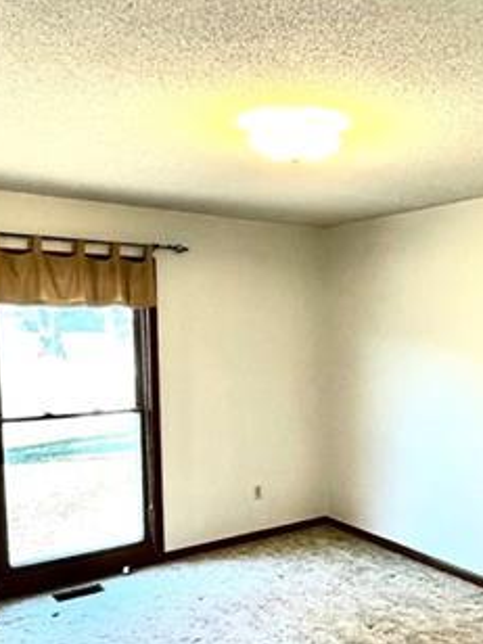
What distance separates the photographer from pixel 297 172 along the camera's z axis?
3.51m

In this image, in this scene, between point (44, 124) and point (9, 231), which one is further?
point (9, 231)

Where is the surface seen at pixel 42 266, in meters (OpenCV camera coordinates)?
(-1.12, -0.29, 4.27)

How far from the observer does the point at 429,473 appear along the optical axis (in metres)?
4.36

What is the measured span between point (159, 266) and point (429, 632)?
2.84 metres

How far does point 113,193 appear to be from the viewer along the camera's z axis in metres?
4.29

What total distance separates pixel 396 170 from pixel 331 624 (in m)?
2.41

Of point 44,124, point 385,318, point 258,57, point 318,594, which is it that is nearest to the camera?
point 258,57

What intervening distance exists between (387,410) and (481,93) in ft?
9.19

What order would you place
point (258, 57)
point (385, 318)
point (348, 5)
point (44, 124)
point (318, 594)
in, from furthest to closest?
point (385, 318), point (318, 594), point (44, 124), point (258, 57), point (348, 5)

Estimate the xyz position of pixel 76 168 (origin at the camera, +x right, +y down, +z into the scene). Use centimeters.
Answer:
(-79, -73, 367)

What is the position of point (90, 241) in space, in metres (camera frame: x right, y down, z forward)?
(-0.89, -0.46, 4.48)

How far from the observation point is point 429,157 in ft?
10.4

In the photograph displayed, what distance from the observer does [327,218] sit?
16.2ft

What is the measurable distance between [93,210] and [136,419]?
137 cm

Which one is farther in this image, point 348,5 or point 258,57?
point 258,57

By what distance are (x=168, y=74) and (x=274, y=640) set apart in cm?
267

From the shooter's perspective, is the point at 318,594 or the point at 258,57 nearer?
the point at 258,57

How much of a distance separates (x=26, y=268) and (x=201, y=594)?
7.11 feet

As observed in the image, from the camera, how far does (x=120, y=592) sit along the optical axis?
4.14 metres

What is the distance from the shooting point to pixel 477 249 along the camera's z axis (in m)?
4.07

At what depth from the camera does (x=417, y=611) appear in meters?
3.65

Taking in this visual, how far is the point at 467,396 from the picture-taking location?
161 inches
